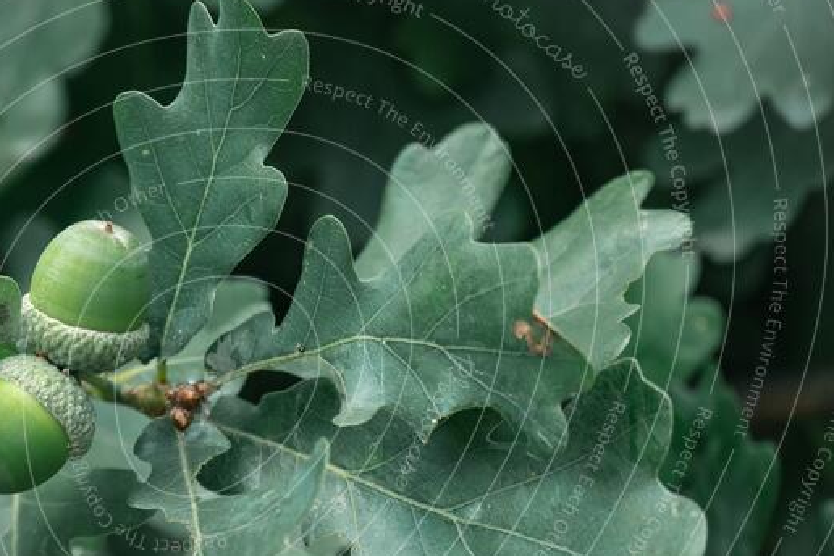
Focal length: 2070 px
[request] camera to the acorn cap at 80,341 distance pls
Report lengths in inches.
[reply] about 12.8 in
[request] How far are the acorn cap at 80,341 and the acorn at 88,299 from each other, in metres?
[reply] about 0.007 m
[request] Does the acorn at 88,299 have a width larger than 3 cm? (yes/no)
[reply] no
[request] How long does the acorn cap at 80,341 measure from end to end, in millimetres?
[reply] about 19 mm
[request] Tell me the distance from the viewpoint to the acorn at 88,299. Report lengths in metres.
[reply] about 0.323 m
